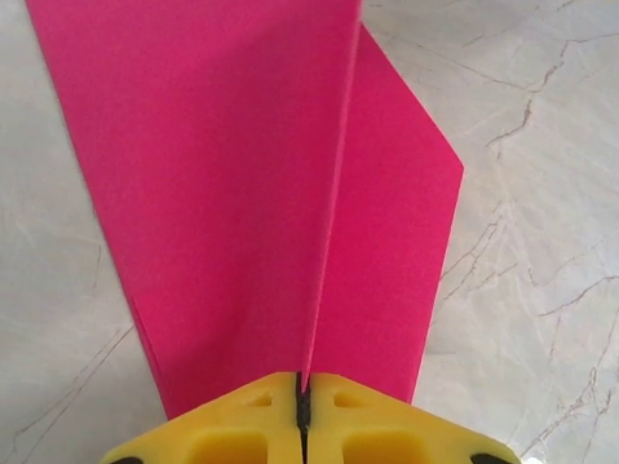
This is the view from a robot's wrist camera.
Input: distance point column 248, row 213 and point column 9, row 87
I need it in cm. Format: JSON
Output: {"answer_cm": 6.7}
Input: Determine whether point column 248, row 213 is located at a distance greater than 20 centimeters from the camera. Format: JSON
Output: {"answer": false}
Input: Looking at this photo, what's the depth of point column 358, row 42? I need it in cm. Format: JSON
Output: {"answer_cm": 15.7}
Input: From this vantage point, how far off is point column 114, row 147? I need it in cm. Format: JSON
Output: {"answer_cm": 12.1}
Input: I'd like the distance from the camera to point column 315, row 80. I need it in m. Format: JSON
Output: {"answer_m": 0.144}
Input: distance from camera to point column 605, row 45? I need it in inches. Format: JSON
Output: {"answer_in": 7.5}
